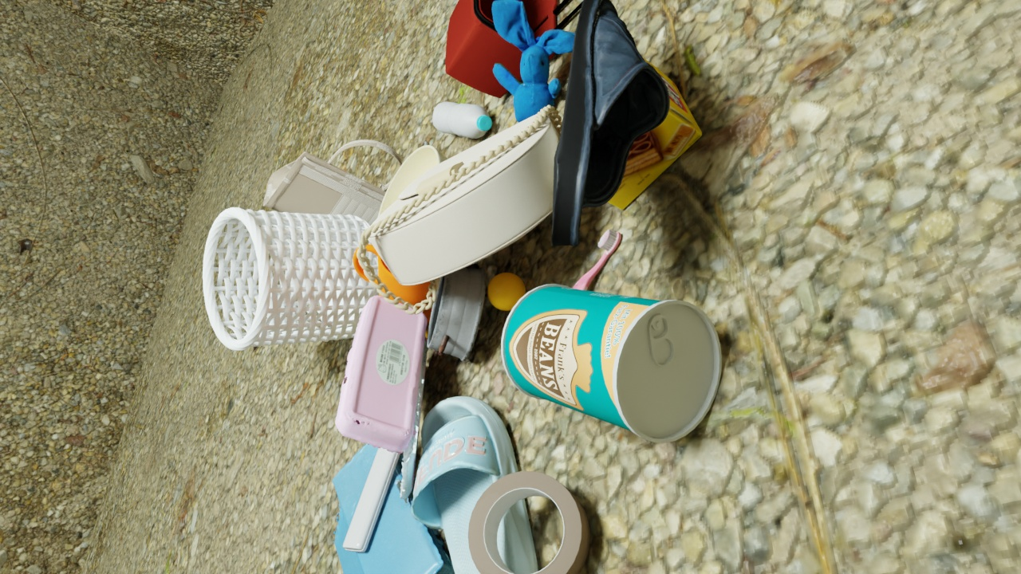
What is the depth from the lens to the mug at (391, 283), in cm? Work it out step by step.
Edge pixels: (353, 261), (430, 310)
True size parallel to the image plane ≈ 11.0 cm
Apparent size = sqrt((430 - 353)^2 + (310 - 261)^2) = 91 px
Focal length ≈ 730 px
Distance = focal length * true size / apparent size = 730 * 11.0 / 91 = 88.2 cm
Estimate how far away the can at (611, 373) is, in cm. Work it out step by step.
Edge pixels: (506, 318), (718, 388)
True size parallel to the image plane ≈ 17.2 cm
Apparent size = sqrt((718 - 506)^2 + (388 - 318)^2) = 223 px
Distance = focal length * true size / apparent size = 730 * 17.2 / 223 = 56.3 cm
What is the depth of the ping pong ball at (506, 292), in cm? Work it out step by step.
Edge pixels: (487, 290), (526, 290)
True size parallel to the image plane ≈ 4.1 cm
Apparent size = 526 - 487 = 39 px
Distance = focal length * true size / apparent size = 730 * 4.1 / 39 = 76.7 cm
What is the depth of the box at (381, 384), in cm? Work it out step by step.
Edge pixels: (393, 304), (370, 445)
True size parallel to the image plane ≈ 15.3 cm
Apparent size = sqrt((393 - 370)^2 + (445 - 304)^2) = 143 px
Distance = focal length * true size / apparent size = 730 * 15.3 / 143 = 78.1 cm
